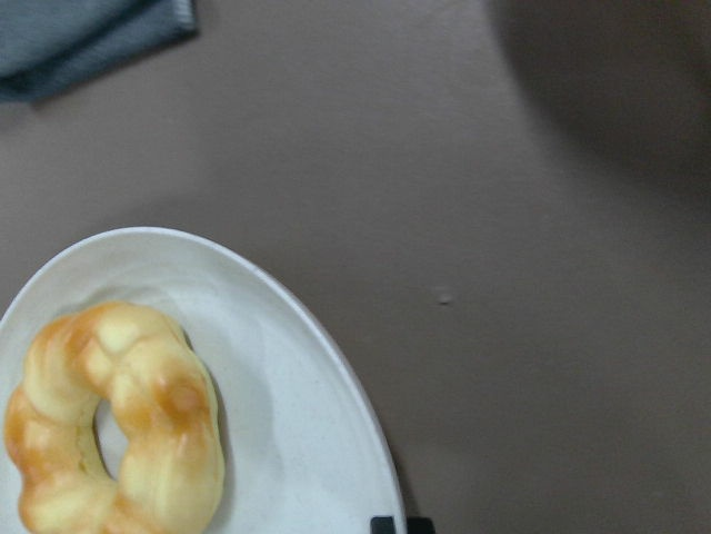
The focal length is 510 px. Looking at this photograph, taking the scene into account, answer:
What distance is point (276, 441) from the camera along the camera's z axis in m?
0.186

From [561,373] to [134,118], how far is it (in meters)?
0.189

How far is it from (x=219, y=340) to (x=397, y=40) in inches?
5.03

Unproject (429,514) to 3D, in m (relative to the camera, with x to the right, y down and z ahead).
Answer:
(0.025, 0.086, 0.178)

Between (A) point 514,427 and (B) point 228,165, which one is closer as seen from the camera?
(A) point 514,427

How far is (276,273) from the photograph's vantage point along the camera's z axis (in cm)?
19.4

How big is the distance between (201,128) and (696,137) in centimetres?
17.1

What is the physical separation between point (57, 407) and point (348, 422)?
0.377 feet

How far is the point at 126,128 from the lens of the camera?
211 millimetres

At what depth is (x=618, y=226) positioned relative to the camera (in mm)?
163

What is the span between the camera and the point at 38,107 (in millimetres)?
223

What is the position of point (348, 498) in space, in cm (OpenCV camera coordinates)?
(-0.3, 7.9, 17.3)

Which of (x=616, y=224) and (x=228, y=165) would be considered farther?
(x=228, y=165)

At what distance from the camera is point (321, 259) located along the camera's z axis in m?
0.190

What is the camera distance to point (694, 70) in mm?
157

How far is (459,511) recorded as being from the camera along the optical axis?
0.176m

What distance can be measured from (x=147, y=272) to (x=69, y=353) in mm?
40

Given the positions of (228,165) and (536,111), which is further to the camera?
(228,165)

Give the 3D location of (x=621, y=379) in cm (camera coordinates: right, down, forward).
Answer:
(8.4, 3.6, 16.3)

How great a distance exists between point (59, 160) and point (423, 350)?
17.3 centimetres

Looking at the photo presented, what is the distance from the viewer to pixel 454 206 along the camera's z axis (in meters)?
0.178
